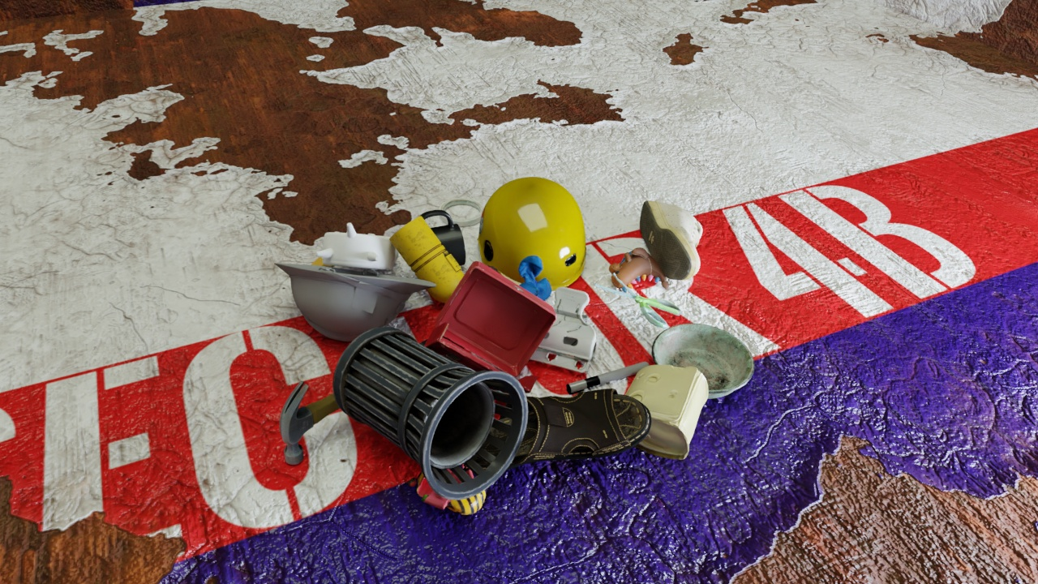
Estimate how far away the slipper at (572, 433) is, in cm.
100.4
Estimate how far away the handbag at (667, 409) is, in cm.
106.7
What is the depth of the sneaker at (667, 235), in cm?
141.0
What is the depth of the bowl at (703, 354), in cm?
117.0
